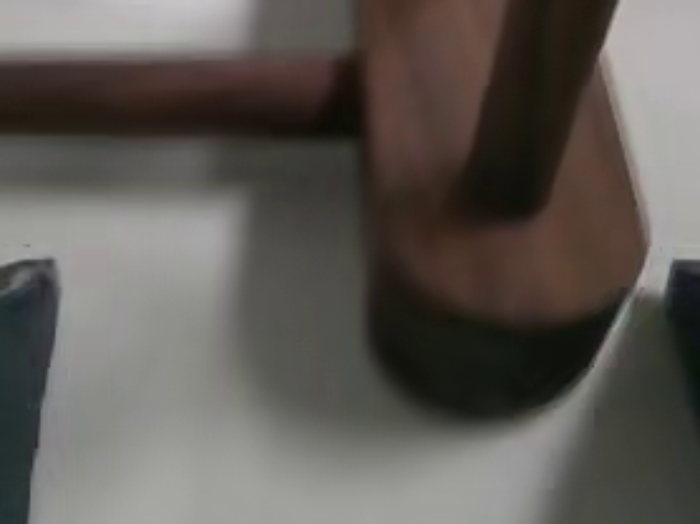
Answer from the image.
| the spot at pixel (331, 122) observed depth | 11.2 centimeters |
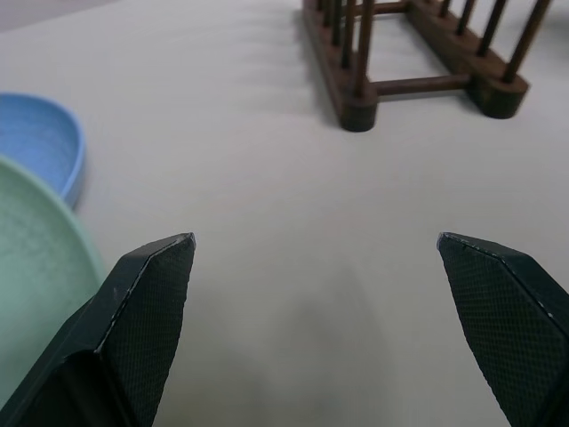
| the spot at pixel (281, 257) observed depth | 15.2 centimeters |
